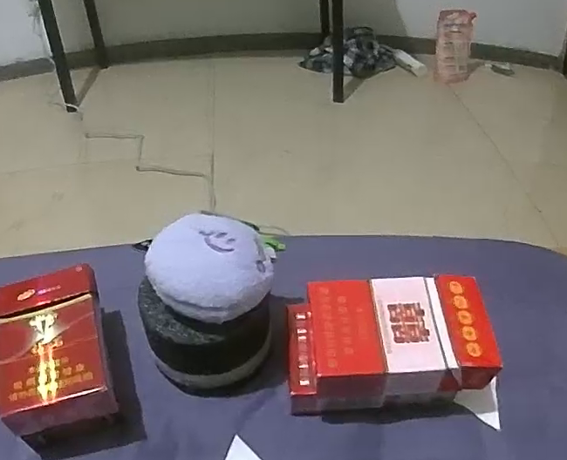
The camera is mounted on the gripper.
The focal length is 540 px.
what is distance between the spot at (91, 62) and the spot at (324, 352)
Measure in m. 1.90
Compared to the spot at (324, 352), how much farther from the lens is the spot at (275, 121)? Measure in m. 1.27
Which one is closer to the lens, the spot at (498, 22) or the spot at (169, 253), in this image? spot at (169, 253)
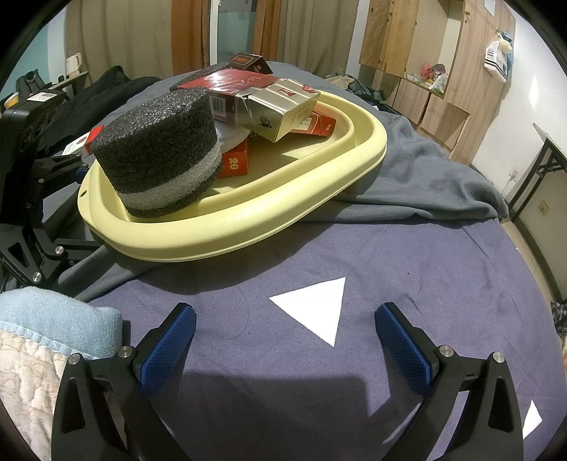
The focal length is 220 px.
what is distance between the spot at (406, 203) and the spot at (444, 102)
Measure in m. 1.38
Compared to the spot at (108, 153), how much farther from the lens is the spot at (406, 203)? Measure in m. 0.07
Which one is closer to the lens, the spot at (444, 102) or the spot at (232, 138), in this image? spot at (232, 138)
